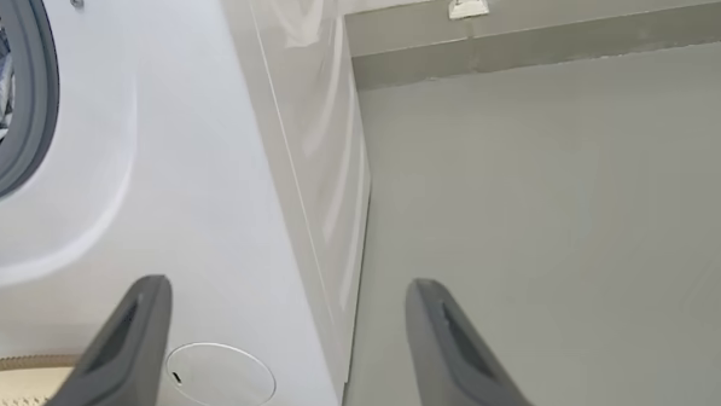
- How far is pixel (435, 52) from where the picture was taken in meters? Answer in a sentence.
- In this image, the depth of pixel (435, 52) is roughly 1.020 m.
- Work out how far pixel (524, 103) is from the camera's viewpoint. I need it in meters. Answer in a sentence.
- Relative to the camera, pixel (524, 103) sits at a depth of 0.953 m.
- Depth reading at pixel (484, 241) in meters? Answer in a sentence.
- The scene depth at pixel (484, 241) is 0.724 m.
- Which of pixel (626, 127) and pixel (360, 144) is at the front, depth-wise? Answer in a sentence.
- Of pixel (626, 127) and pixel (360, 144), the camera is closer to pixel (360, 144).
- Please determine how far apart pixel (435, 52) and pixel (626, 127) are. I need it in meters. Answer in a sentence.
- The distance from pixel (435, 52) to pixel (626, 127) is 0.319 m.
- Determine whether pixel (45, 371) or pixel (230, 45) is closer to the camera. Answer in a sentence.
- Comparing how far pixel (45, 371) and pixel (230, 45) are from the camera, the nearer is pixel (230, 45).
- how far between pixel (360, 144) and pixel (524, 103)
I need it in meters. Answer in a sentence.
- Pixel (524, 103) lies at a distance from pixel (360, 144) of about 0.332 m.
